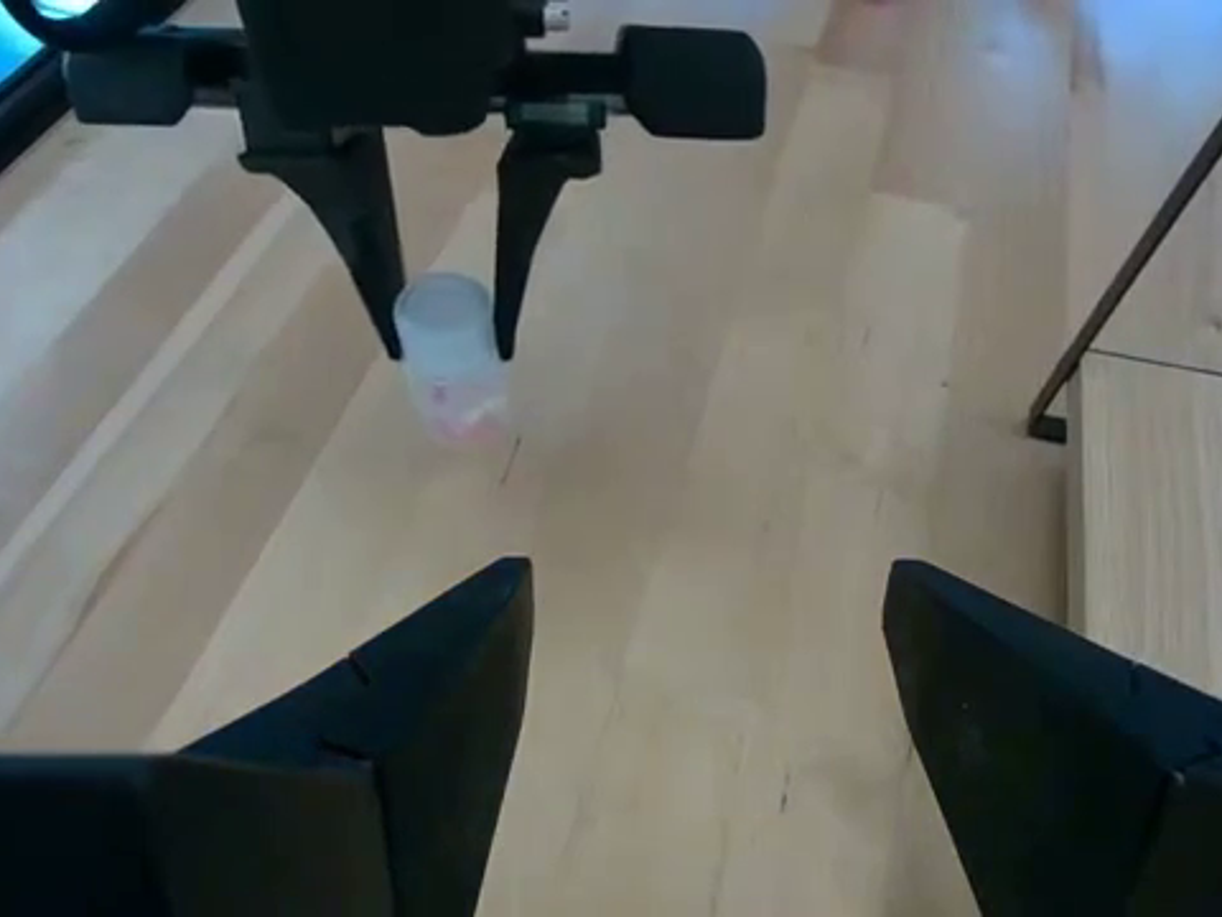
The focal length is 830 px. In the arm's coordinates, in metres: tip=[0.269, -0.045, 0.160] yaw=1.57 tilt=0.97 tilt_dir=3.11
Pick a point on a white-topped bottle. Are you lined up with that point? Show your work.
White-topped bottle: pixel (454, 368)
Going straight down, the gripper lands at: (647, 861)
Error right in the image ≈ -0.066 m
Error up in the image ≈ 0.137 m
Image right, in the arm's axes = (cos(yaw), sin(yaw)) = (cos(1.57), sin(1.57)) = (0.001, 1.000)
Image up, in the arm's axes = (-sin(yaw), cos(yaw)) = (-1.000, 0.001)
Move = error right × image right + error up × image up = -0.066 × (0.001, 1.000) + 0.137 × (-1.000, 0.001) = (-0.137, -0.066) m
New position = tip + move = (0.269, -0.045) + (-0.137, -0.066) = (0.132, -0.111) m
Distance to move = √((-0.137)² + (-0.066)²) = 0.152 m
Lined up (within 0.02 m)? 0.152 ≥ 0.02, so no
